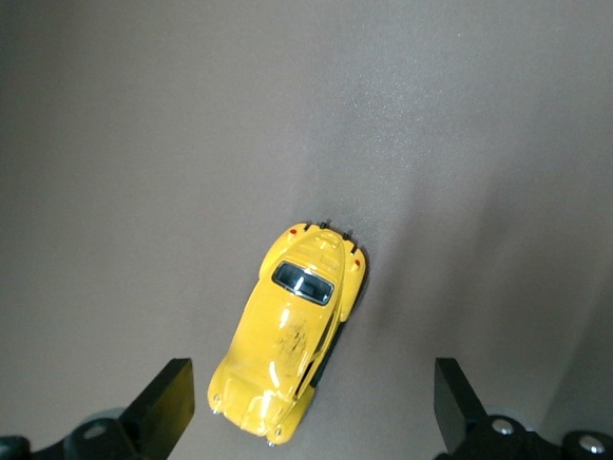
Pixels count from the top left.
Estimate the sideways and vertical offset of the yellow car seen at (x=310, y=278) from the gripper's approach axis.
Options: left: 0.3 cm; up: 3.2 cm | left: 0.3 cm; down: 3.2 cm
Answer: left: 0.3 cm; up: 3.2 cm
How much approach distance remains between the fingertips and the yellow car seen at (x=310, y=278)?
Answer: 1.7 cm
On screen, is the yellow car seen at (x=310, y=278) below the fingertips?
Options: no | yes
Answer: no
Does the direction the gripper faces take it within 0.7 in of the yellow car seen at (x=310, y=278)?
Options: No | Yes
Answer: No
